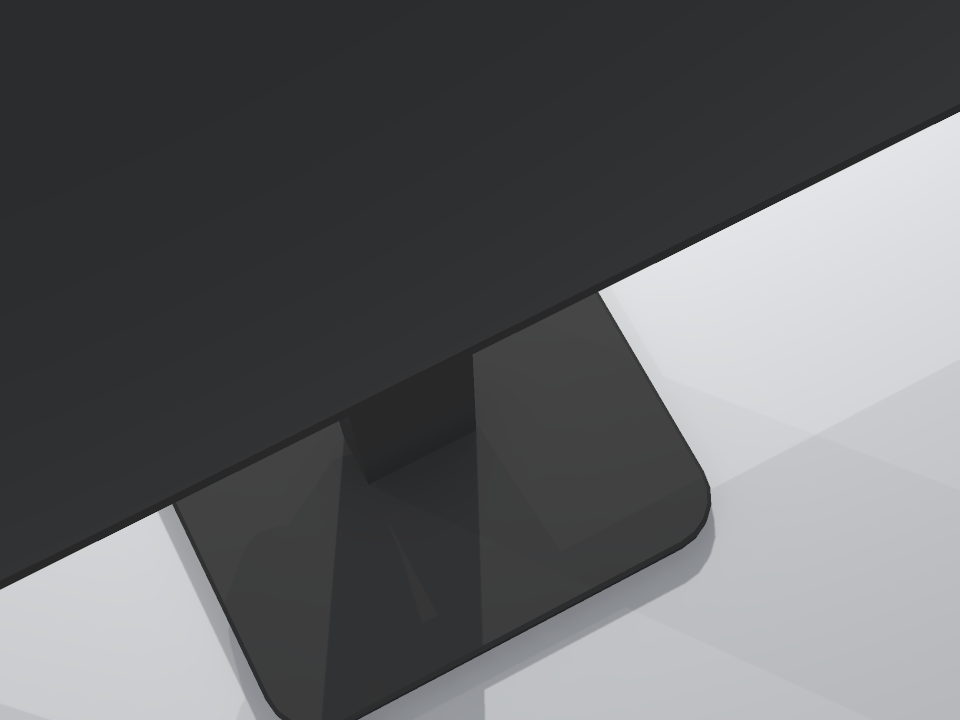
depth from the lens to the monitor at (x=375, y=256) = 512 mm.
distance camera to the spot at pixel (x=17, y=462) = 517 mm.
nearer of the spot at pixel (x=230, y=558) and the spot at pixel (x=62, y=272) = The spot at pixel (x=62, y=272).
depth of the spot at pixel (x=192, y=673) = 748 mm.
